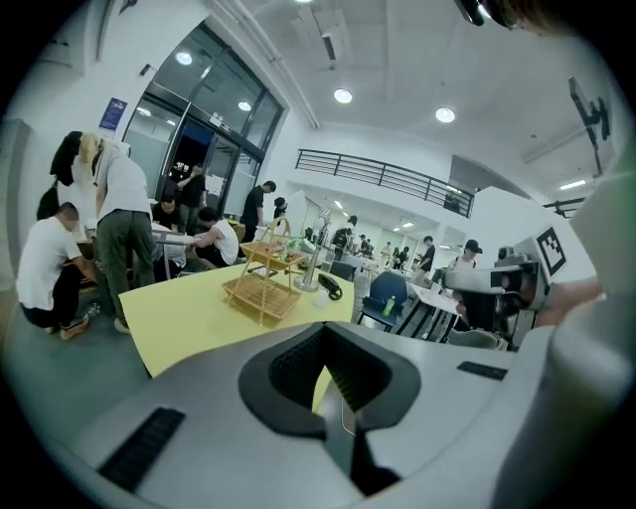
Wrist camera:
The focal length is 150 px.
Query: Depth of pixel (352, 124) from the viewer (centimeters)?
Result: Approx. 421.2cm.
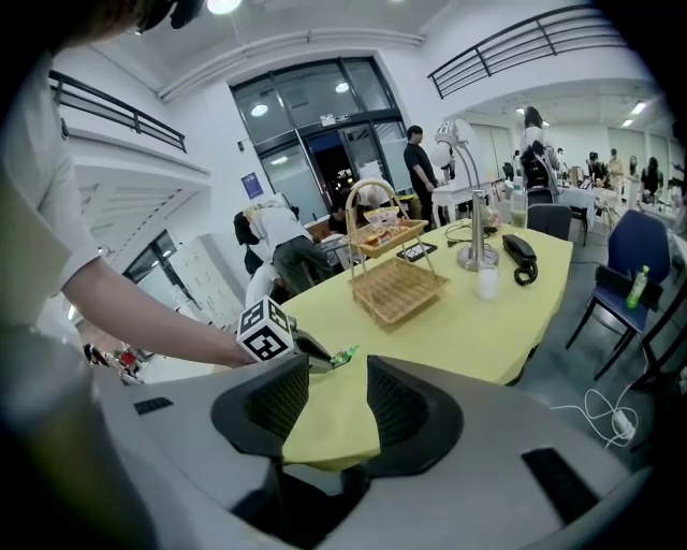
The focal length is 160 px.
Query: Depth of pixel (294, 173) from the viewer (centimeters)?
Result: Approx. 293.0cm.
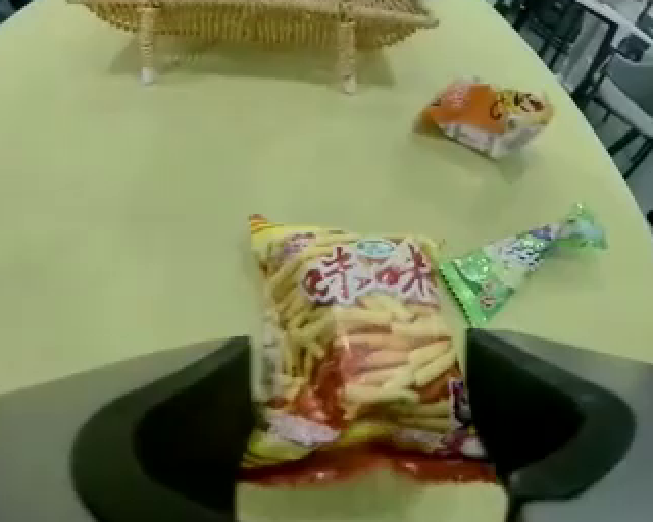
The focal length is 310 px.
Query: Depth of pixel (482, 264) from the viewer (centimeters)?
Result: Approx. 13.9cm.
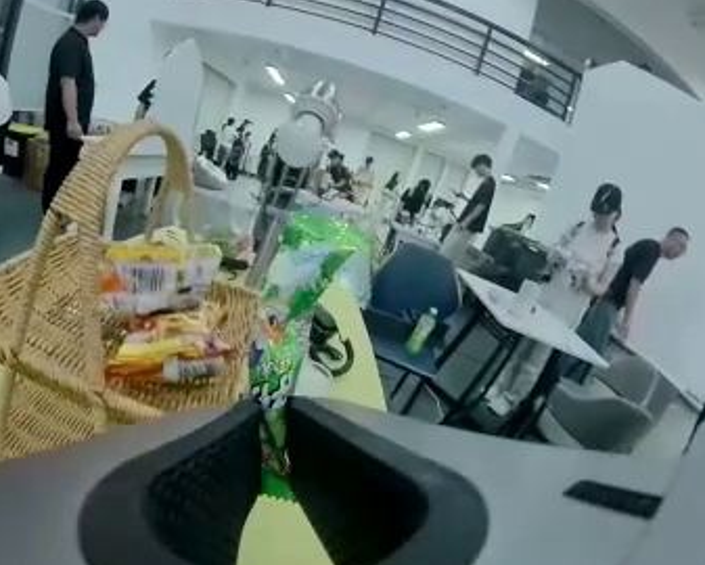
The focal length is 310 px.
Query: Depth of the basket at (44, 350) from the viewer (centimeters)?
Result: Approx. 12.1cm.
